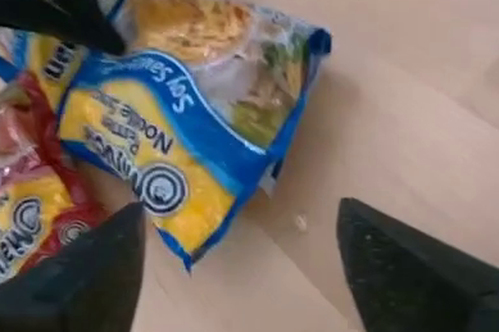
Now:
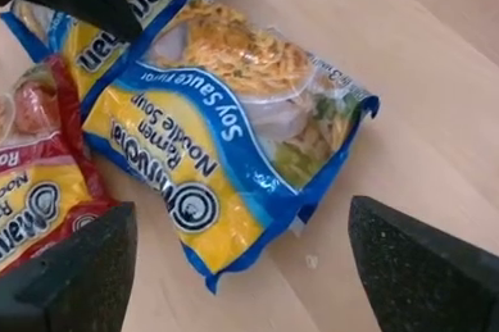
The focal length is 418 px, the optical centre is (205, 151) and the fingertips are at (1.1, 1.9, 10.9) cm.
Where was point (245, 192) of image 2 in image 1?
[208, 162]
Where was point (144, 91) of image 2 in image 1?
[101, 85]
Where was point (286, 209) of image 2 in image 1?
[256, 172]
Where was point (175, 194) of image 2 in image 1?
[140, 179]
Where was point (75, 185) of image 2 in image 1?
[56, 195]
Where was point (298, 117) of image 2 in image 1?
[248, 71]
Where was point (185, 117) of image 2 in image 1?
[138, 99]
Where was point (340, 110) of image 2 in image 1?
[290, 53]
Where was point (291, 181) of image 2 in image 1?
[255, 141]
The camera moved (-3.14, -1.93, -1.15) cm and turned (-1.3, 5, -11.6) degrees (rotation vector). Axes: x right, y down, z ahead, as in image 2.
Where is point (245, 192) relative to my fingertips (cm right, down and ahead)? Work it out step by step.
Same point in image 1: (208, 162)
Lens distortion: small
Corrected for the turn = (208, 162) rotated by (1.3, -5, 11.6) degrees = (170, 149)
Disparity in x = 170 − 245 = -75 px
Pixels from centre = 170 − 205 = -35 px
Depth = (focal length × move right − pixels from centre × move ahead) ÷ disparity = (418 × (-3.14) − (-35) × (-1.15)) ÷ (-75) = (-1312.52 − 40.25) ÷ (-75) = -1352.77 ÷ (-75) = 18.0 cm
Right of the camera = (x − centre x) × depth ÷ focal length = (245 − 205) × 18.0 ÷ 418 = 1.7 cm
Down from the camera = (y − centre y) × depth ÷ focal length = (192 − 151) × 18.0 ÷ 418 = 1.8 cm
Offset = (right, down, depth) − fingertips = (1.7, 1.8, 18.0) − (1.1, 1.9, 10.9) = (0.6, -0.1, 7.1) cm
Between the fingers? no
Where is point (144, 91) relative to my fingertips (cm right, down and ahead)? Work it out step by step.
Same point in image 1: (101, 85)
Lens distortion: small
Corrected for the turn = (101, 85) rotated by (1.3, -5, 11.6) degrees = (78, 50)
Disparity in x = 78 − 144 = -66 px
Pixels from centre = 78 − 205 = -127 px
Depth = (focal length × move right − pixels from centre × move ahead) ÷ disparity = (418 × (-3.14) − (-127) × (-1.15)) ÷ (-66) = (-1312.52 − 146.05) ÷ (-66) = -1458.57 ÷ (-66) = 22.1 cm
Right of the camera = (x − centre x) × depth ÷ focal length = (144 − 205) × 22.1 ÷ 418 = -3.2 cm
Down from the camera = (y − centre y) × depth ÷ focal length = (91 − 151) × 22.1 ÷ 418 = -3.2 cm
Offset = (right, down, depth) − fingertips = (-3.2, -3.2, 22.1) − (1.1, 1.9, 10.9) = (-4.3, -5.1, 11.2) cm
Between the fingers? no
